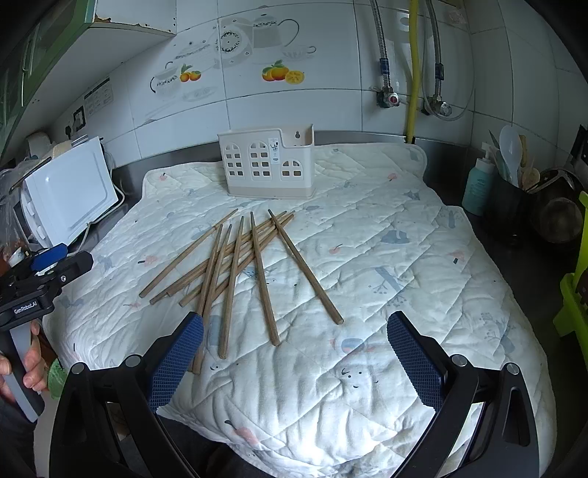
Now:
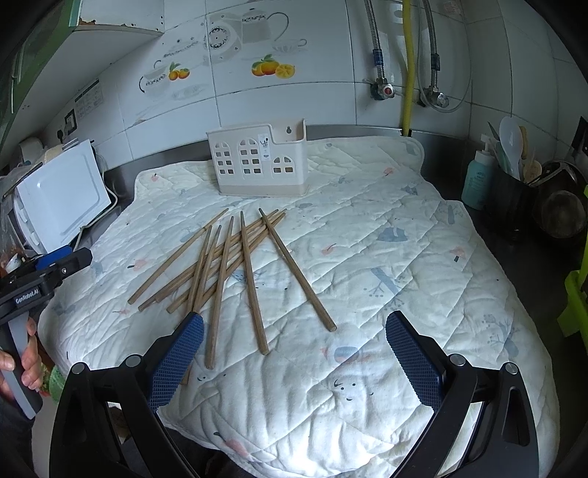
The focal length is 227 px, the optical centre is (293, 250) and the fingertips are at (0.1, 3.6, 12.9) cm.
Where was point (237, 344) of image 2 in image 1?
[249, 335]
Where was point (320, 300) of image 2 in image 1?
[328, 296]
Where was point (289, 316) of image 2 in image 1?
[299, 310]
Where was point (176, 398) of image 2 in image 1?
[188, 387]
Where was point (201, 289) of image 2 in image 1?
[213, 284]
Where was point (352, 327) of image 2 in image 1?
[358, 321]
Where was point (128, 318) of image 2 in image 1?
[139, 311]
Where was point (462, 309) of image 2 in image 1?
[460, 306]
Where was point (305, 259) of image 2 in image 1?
[313, 258]
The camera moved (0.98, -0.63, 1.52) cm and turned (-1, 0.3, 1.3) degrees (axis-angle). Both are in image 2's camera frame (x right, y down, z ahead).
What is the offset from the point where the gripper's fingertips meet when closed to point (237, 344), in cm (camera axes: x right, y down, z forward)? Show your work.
Match in image 1: (249, 335)
Lens distortion: too large to triangulate
Depth by eye: about 19.0 cm
Right of the camera: about -5.1 cm
Down from the camera: about 8.6 cm
Offset = (right, down, depth) - fingertips = (-5.1, 8.6, 19.0) - (0.1, 3.6, 12.9) = (-5.2, 5.0, 6.1) cm
Between the fingers? no
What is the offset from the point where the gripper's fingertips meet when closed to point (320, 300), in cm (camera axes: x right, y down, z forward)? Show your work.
Match in image 1: (328, 296)
Lens distortion: small
Corrected for the turn = (328, 296) rotated by (1, -0.3, -1.3) degrees = (328, 291)
Shift in y = 291 - 300 = -9 px, too small to triangulate
Depth by eye: about 22.3 cm
Right of the camera: about 2.7 cm
Down from the camera: about 5.1 cm
Offset = (right, down, depth) - fingertips = (2.7, 5.1, 22.3) - (0.1, 3.6, 12.9) = (2.6, 1.5, 9.4) cm
Between the fingers? no
